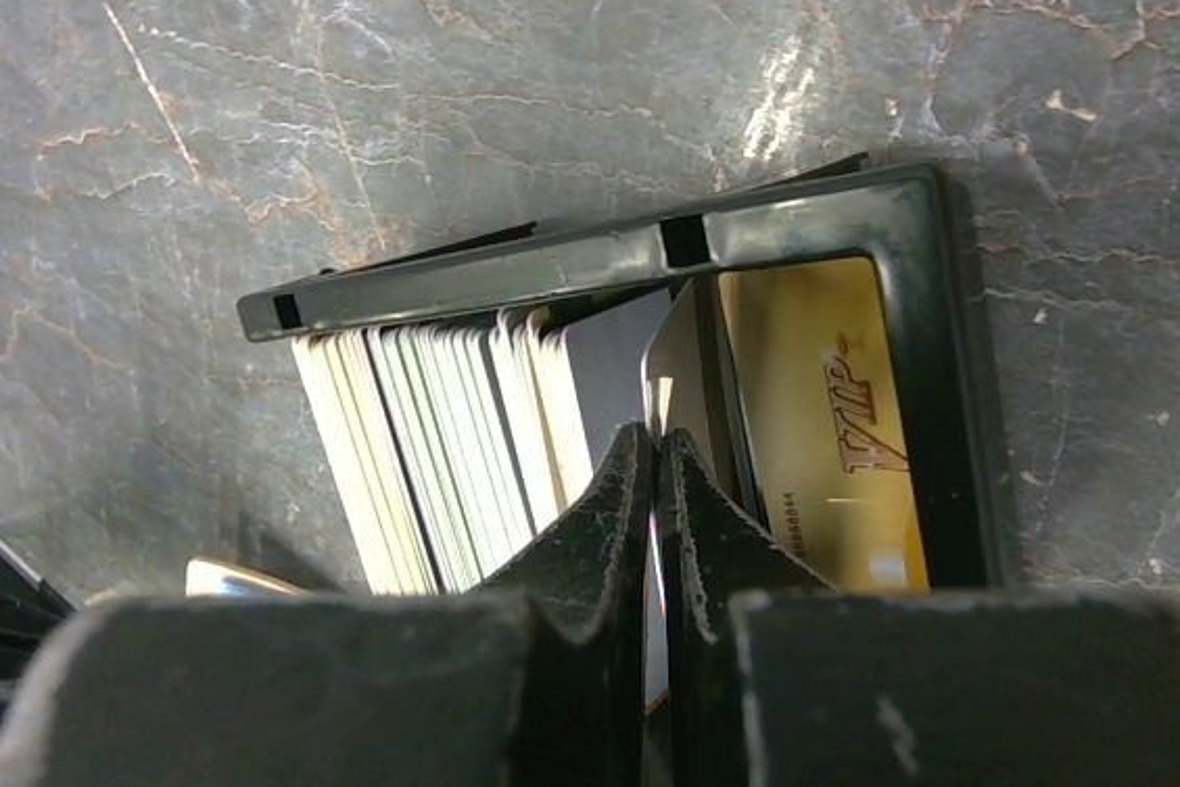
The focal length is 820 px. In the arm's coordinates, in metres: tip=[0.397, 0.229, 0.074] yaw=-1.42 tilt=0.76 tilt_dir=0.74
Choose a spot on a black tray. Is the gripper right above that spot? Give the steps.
Black tray: pixel (606, 255)
Spot straight below the gripper: (755, 368)
Offset right in the picture ~ 0.003 m
Offset up in the picture ~ 0.037 m
Picture right, in the arm's axes = (cos(yaw), sin(yaw)) = (cos(-1.42), sin(-1.42)) = (0.150, -0.989)
Picture up, in the arm's axes = (-sin(yaw), cos(yaw)) = (0.989, 0.150)
Move = offset right * picture right + offset up * picture up = 0.003 * (0.150, -0.989) + 0.037 * (0.989, 0.150) = (0.037, 0.003) m
Goal = tip + move = (0.397, 0.229) + (0.037, 0.003) = (0.434, 0.232) m
Length of the move = sqrt(0.037**2 + 0.003**2) = 0.037 m
Lined up (within 0.02 m)? 0.037 >= 0.02, so no
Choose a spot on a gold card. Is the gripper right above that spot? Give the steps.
Gold card: pixel (826, 408)
Spot straight below the gripper: (755, 368)
Offset right in the picture ~ 0.017 m
Offset up in the picture ~ -0.008 m
Picture right, in the arm's axes = (cos(yaw), sin(yaw)) = (cos(-1.42), sin(-1.42)) = (0.150, -0.989)
Picture up, in the arm's axes = (-sin(yaw), cos(yaw)) = (0.989, 0.150)
Move = offset right * picture right + offset up * picture up = 0.017 * (0.150, -0.989) + (-0.008) * (0.989, 0.150) = (-0.005, -0.018) m
Goal = tip + move = (0.397, 0.229) + (-0.005, -0.018) = (0.392, 0.211) m
Length of the move = sqrt((-0.005)**2 + (-0.018)**2) = 0.019 m
Lined up (within 0.02 m)? 0.019 < 0.02, so yes
